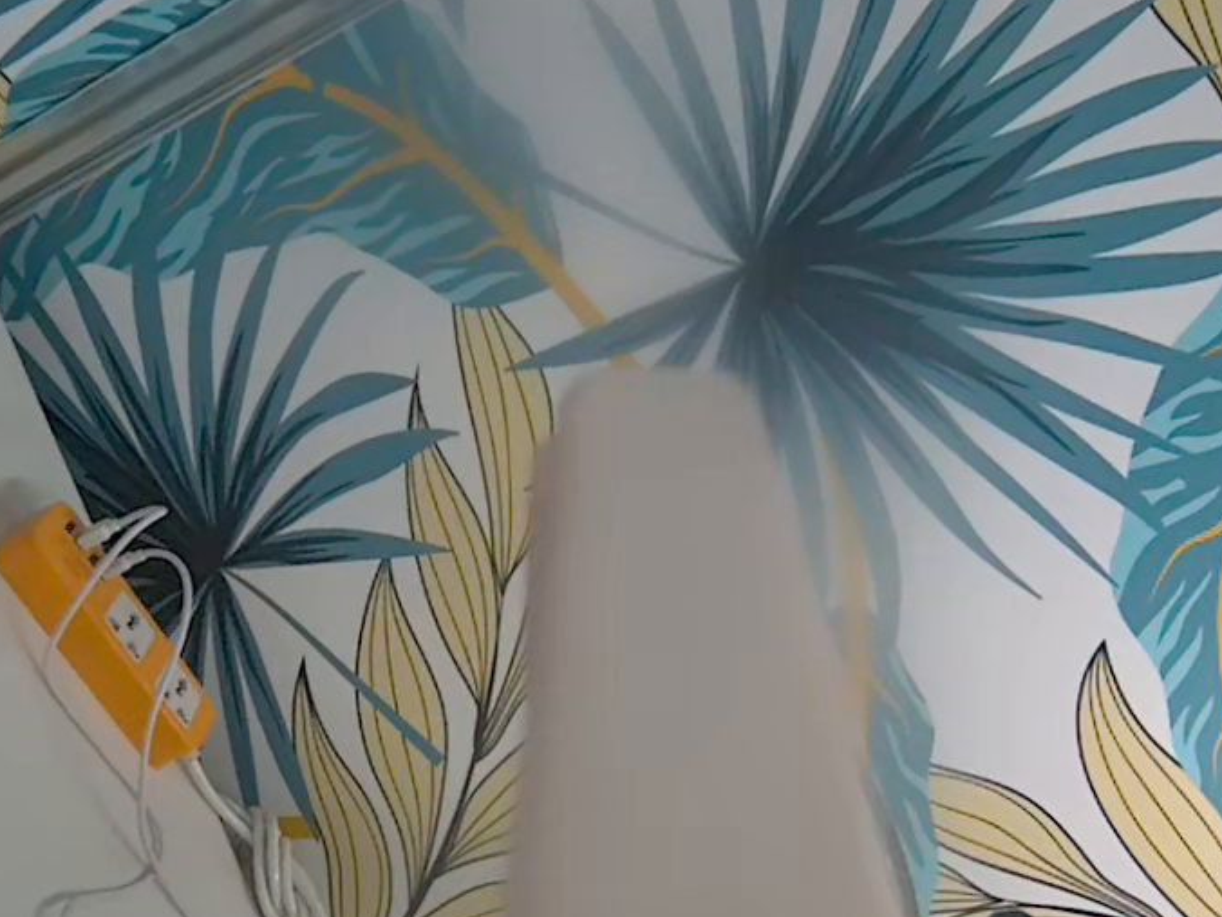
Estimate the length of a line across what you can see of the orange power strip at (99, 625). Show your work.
True span ≈ 15.8 cm
Edges: (26, 527), (194, 751)
Span in the image = √((194 - 26)² + (751 - 527)²) = 280 px
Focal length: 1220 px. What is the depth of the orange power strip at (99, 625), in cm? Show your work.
Depth = focal length × true span / span in the image = 1220 × 15.8 / 280 = 68.8 cm
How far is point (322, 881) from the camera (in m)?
0.869
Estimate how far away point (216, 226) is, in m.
0.810
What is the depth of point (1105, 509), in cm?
74.6
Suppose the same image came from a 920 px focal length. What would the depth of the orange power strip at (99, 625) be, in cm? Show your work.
Depth = focal length × true span / span in the image = 920 × 15.8 / 280 = 51.9 cm
